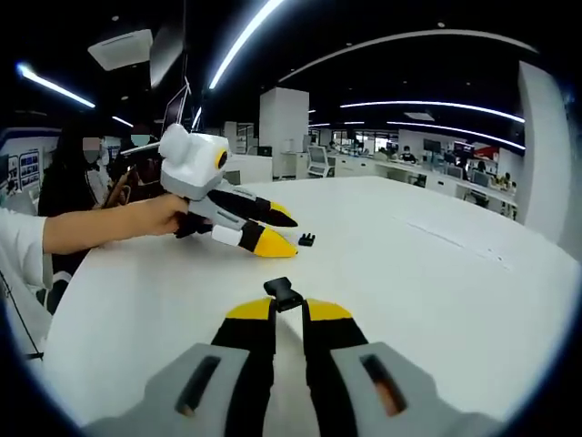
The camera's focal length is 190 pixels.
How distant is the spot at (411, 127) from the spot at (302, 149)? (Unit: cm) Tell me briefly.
distance from the spot at (302, 149) to the spot at (411, 127) is roughly 346.1 centimeters
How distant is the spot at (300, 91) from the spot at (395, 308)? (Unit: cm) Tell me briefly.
distance from the spot at (395, 308) to the spot at (300, 91) is roughly 545.4 centimeters
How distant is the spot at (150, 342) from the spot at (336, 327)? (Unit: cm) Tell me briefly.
distance from the spot at (336, 327) to the spot at (150, 342) is roughly 13.9 centimeters
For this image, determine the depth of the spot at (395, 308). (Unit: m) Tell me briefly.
Along the camera's viewing axis, the spot at (395, 308) is 0.149 meters out.
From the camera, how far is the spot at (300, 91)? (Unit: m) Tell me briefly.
The distance from the camera to the spot at (300, 91) is 4.354 meters.
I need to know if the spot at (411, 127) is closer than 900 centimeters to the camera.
Yes.
